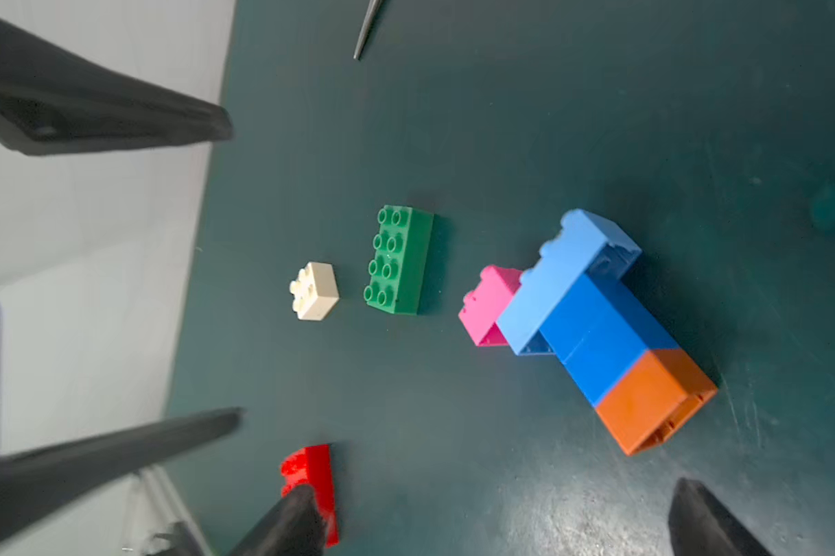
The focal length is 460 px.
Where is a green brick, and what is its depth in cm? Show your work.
Position in the image: (402, 238)
Opposite edges: (375, 255), (425, 264)
Size in the image = sqrt((425 - 375)^2 + (264 - 255)^2) = 51 px
Actual size ≈ 3.5 cm
Depth = focal length * actual size / size in the image = 460 * 3.5 / 51 = 31.6 cm
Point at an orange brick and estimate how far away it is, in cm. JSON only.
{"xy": [663, 390], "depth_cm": 15.8}
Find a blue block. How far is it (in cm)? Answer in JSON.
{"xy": [599, 330], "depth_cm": 17.7}
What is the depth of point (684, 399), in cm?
15.5
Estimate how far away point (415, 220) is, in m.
0.295
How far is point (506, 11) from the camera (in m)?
0.292
